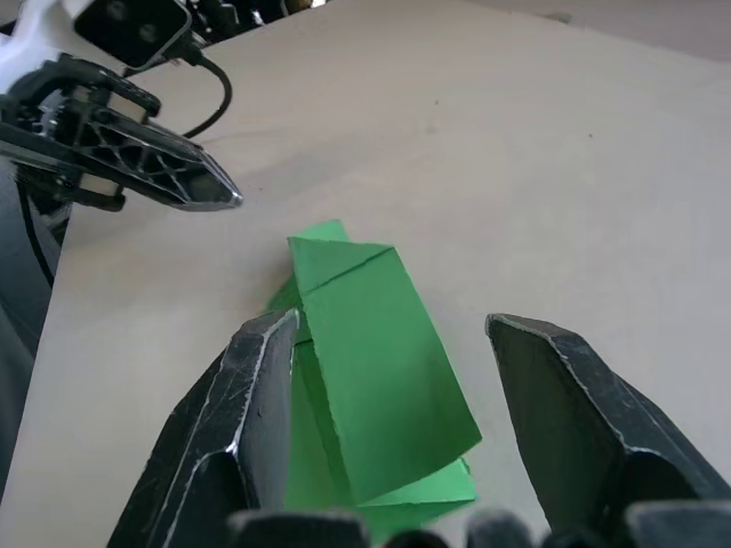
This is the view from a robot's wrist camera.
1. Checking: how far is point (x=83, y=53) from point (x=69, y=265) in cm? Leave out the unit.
13.5
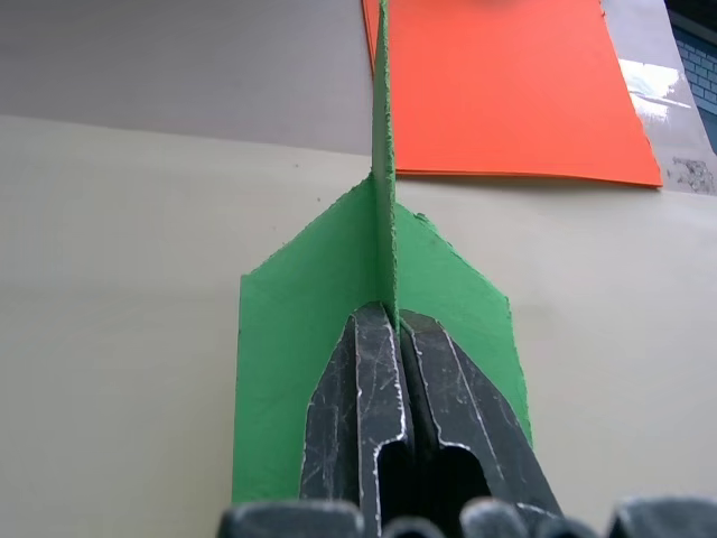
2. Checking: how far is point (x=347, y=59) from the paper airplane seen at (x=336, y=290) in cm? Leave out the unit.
14.3
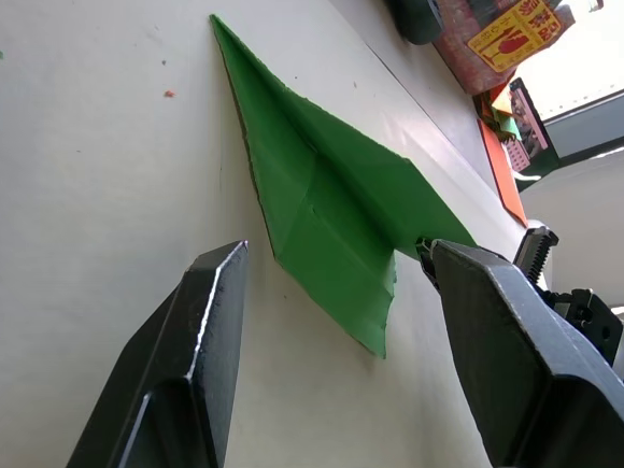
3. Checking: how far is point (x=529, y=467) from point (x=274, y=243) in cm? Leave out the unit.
10.9
